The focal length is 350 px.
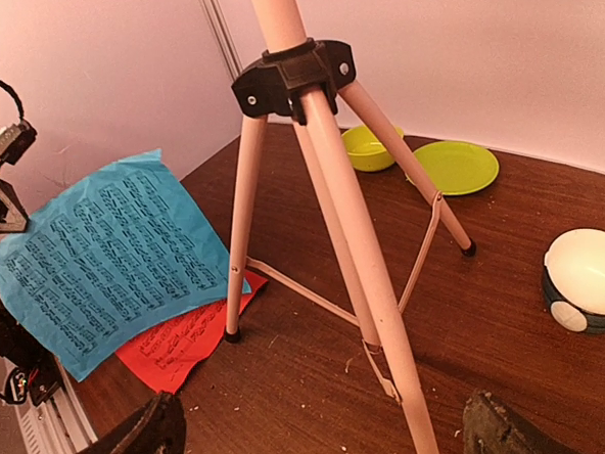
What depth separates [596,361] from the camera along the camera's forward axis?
0.767ft

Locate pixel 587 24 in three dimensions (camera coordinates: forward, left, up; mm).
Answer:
(312, -398, 289)

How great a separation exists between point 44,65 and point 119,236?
47.9 centimetres

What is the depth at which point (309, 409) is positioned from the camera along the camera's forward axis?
306mm

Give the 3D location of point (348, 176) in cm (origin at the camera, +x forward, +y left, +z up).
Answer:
(14.2, -1.9, 2.1)

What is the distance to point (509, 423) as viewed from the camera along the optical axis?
63mm

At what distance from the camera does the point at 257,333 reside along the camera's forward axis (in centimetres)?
39.4

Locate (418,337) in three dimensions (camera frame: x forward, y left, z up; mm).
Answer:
(330, -118, -114)

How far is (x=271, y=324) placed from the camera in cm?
40.0

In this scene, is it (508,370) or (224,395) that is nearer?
(508,370)

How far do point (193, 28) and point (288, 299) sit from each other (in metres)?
0.710

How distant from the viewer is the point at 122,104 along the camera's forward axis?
0.671m

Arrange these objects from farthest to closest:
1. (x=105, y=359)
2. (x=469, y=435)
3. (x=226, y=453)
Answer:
(x=105, y=359) > (x=226, y=453) > (x=469, y=435)

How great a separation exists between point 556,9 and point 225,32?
29.29 inches

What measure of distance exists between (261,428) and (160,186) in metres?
0.281

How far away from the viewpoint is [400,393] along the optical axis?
16.5 cm

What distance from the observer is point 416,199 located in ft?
1.613

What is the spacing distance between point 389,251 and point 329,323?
124 millimetres

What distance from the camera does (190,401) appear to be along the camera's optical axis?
0.344 metres

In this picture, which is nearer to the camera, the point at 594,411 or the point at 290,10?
the point at 290,10

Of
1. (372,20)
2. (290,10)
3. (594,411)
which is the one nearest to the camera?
(290,10)

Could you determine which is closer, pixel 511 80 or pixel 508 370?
pixel 508 370

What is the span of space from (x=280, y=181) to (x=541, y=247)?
17.71 inches
